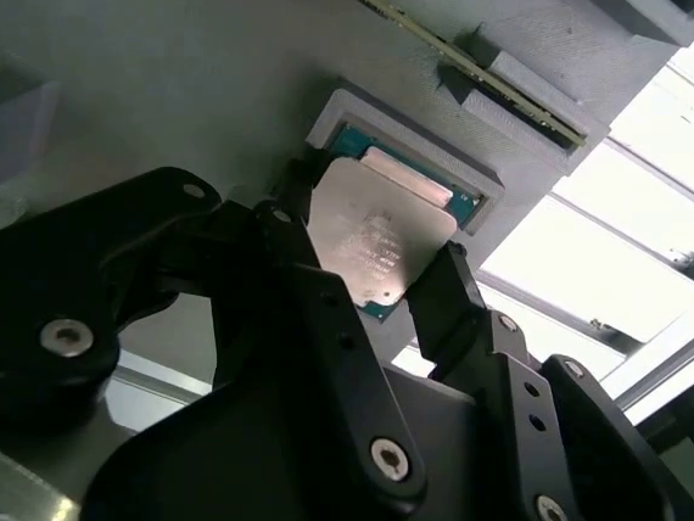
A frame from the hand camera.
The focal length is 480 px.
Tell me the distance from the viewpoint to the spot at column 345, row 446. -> The depth is 0.061 m.
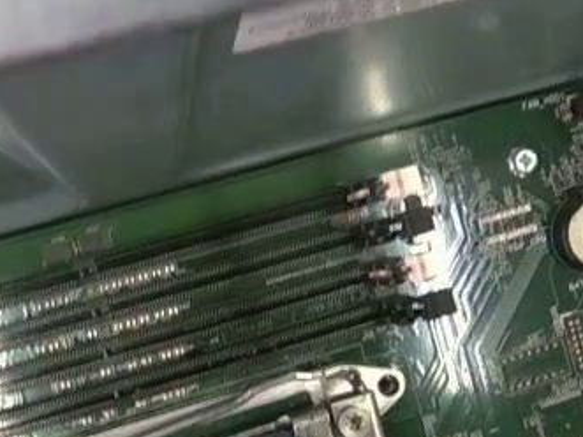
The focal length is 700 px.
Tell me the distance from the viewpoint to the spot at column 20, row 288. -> The depth is 0.169 m.
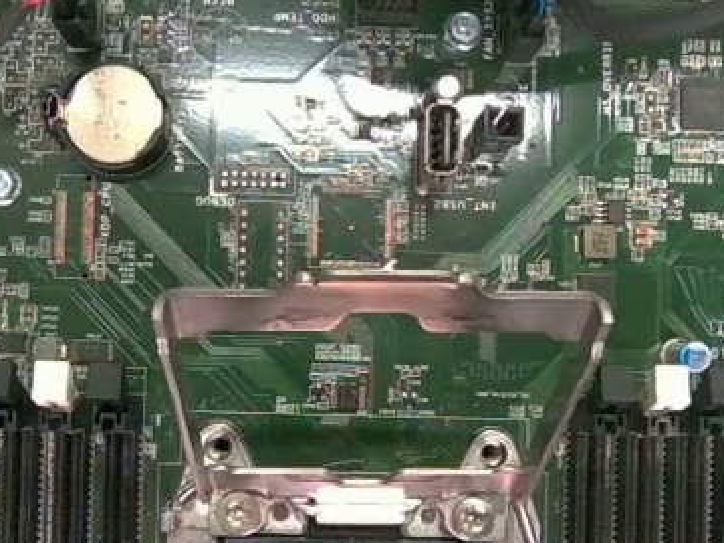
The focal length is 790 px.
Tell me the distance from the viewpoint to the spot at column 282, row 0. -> The depth is 0.172 m.
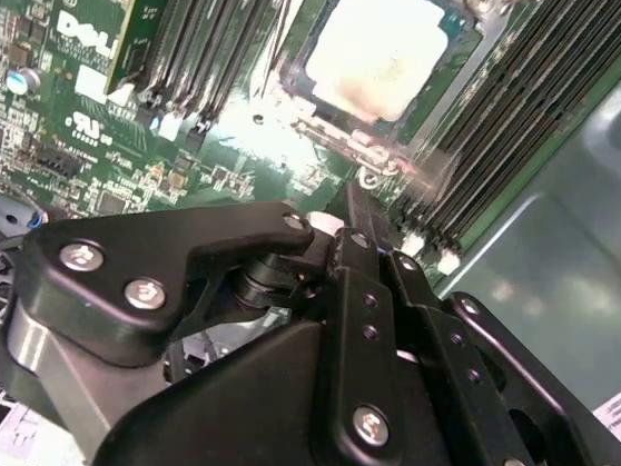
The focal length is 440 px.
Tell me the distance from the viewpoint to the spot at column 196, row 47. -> The depth is 0.175 m.
